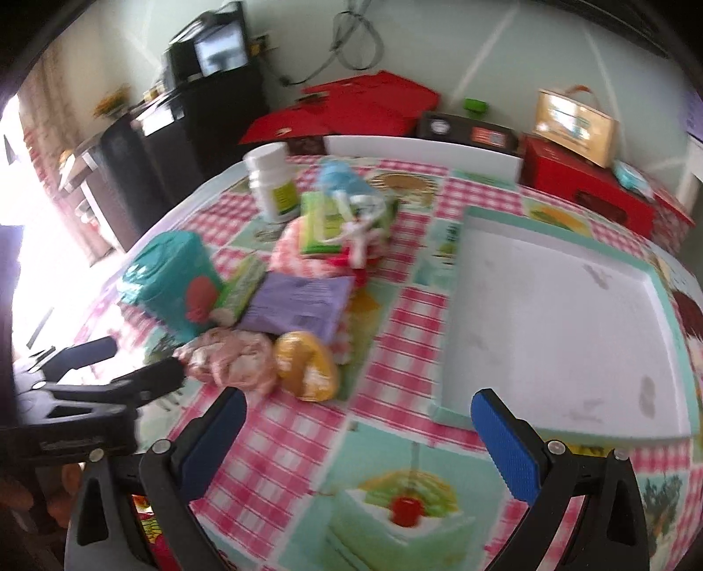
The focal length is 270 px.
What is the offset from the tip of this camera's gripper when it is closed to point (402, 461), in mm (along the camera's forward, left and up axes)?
(22, -28, -60)

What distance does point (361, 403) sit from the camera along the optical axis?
181 mm

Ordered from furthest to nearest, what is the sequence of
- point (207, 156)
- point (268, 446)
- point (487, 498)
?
point (207, 156) → point (268, 446) → point (487, 498)

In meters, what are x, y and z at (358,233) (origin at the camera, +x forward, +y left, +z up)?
(0.207, -0.002, 0.060)

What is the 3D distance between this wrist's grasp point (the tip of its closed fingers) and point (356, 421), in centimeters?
5.9

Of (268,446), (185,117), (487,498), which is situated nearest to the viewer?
(487,498)

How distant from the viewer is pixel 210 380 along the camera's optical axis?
0.639 ft

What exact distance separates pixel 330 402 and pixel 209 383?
106mm

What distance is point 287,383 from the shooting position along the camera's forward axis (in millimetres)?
182

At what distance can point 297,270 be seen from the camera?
9.09 inches

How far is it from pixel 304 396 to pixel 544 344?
0.635ft

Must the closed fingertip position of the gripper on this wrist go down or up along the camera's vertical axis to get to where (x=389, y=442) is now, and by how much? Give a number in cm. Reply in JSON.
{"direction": "down", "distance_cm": 5.0}

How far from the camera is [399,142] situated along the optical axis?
45.3 cm

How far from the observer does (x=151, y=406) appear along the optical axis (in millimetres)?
184

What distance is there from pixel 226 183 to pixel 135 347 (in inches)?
15.00

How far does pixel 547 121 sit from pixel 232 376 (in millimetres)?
777

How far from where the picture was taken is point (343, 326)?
0.213m

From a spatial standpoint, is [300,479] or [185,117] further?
[185,117]

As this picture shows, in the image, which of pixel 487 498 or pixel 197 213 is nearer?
pixel 487 498

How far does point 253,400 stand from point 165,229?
0.394m

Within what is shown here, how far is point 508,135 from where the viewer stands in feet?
1.203

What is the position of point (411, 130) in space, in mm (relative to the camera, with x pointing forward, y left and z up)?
(440, -109, 354)

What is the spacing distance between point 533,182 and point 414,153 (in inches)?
9.83

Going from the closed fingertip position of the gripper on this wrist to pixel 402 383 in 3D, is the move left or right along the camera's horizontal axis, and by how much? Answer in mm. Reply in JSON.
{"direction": "right", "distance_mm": 32}

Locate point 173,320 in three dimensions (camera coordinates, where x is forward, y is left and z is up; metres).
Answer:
(0.193, 0.156, -0.009)

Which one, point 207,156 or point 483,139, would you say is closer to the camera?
point 483,139

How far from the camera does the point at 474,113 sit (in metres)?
0.523
